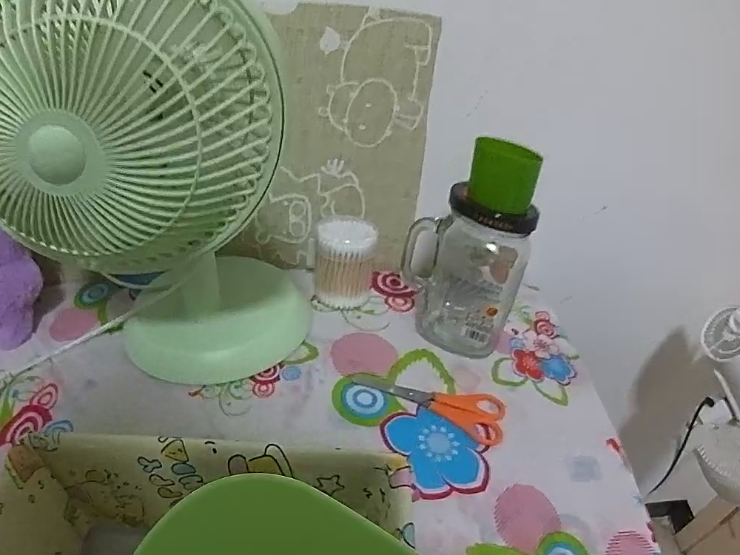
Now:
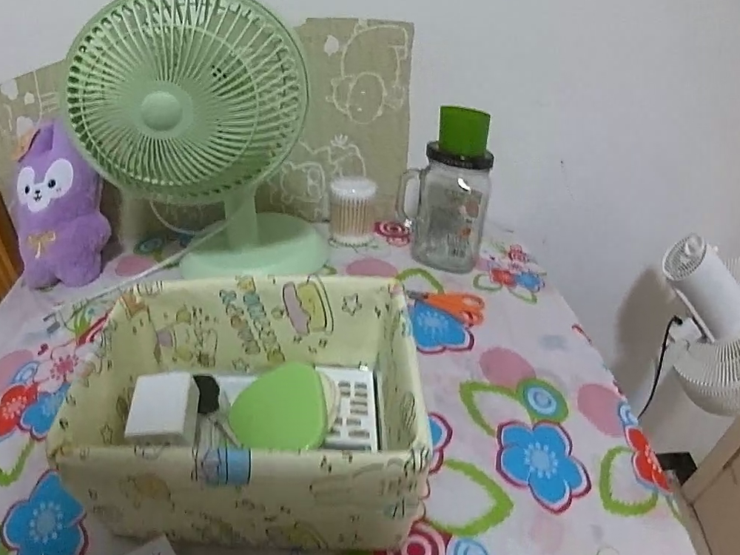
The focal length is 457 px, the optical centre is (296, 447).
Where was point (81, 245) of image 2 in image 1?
[5, 302]
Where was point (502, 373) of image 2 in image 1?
[520, 527]
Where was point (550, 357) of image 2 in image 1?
[579, 493]
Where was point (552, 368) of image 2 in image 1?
[580, 511]
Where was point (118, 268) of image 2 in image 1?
[54, 328]
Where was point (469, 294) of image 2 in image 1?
[486, 393]
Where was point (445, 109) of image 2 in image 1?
[481, 143]
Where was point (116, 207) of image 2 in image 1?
hidden
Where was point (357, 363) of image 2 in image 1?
hidden
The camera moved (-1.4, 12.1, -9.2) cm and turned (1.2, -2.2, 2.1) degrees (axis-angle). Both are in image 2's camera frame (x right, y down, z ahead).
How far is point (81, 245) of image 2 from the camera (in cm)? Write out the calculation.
Match in image 1: (5, 302)
Lens distortion: too large to triangulate
Depth: about 47.0 cm
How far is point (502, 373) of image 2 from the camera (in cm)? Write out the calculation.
Match in image 1: (520, 527)
Lens distortion: too large to triangulate
Depth: about 37.0 cm
